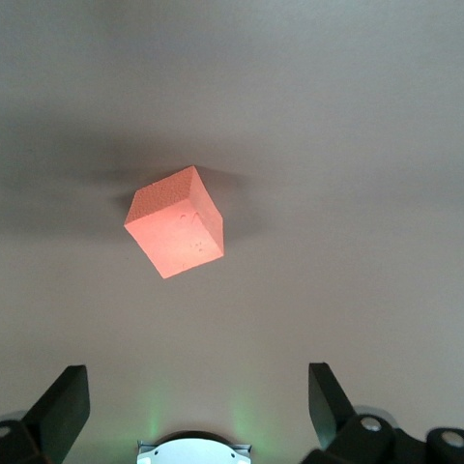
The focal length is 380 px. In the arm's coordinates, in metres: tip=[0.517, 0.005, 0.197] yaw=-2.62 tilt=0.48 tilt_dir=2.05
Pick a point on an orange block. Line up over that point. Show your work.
Orange block: at (175, 222)
Going straight down, the gripper lands at: (213, 169)
Error right in the image: about -0.029 m
Error up in the image: about -0.021 m
Image right, in the arm's axes = (cos(yaw), sin(yaw)) = (cos(-2.62), sin(-2.62)) = (-0.867, -0.498)
Image up, in the arm's axes = (-sin(yaw), cos(yaw)) = (0.498, -0.867)
Move = error right * image right + error up * image up = -0.029 * (-0.867, -0.498) + (-0.021) * (0.498, -0.867) = (0.015, 0.033) m
Goal = tip + move = (0.517, 0.005) + (0.015, 0.033) = (0.532, 0.038) m
Distance to move = sqrt(0.015^2 + 0.033^2) = 0.036 m
Lined up before moving (within 0.02 m)? 0.036 >= 0.02, so no
